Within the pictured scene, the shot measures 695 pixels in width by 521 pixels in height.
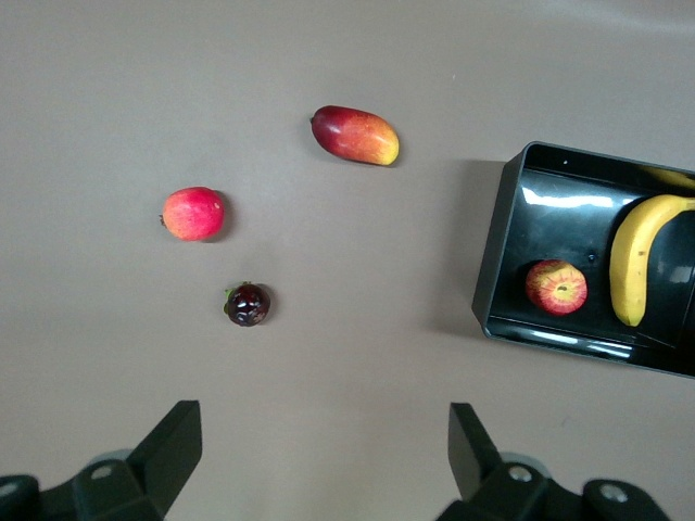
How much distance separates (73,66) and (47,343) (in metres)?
0.42

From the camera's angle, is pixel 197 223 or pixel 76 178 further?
pixel 76 178

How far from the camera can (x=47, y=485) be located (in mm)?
680

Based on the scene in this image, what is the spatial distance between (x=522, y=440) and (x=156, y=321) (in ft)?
1.92

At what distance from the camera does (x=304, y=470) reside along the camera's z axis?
2.155 ft

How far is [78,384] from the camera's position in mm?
658

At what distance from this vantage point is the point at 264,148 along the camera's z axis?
1.975 feet

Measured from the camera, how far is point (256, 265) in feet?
2.04

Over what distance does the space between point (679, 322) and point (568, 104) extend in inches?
13.92

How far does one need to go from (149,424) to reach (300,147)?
49.2 centimetres

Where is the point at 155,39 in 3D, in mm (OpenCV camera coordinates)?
(-277, -320, 591)

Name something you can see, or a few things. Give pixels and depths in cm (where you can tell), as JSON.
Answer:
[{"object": "box", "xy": [502, 250]}, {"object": "apple", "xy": [556, 289], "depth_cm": 54.2}, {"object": "banana", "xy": [636, 262], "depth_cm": 55.7}]

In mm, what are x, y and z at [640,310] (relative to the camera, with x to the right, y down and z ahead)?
(395, 63, 570)

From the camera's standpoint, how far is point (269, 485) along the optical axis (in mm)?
663

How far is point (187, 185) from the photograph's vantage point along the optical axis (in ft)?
2.01

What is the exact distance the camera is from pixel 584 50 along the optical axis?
0.57 meters

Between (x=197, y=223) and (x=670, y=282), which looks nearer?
(x=197, y=223)
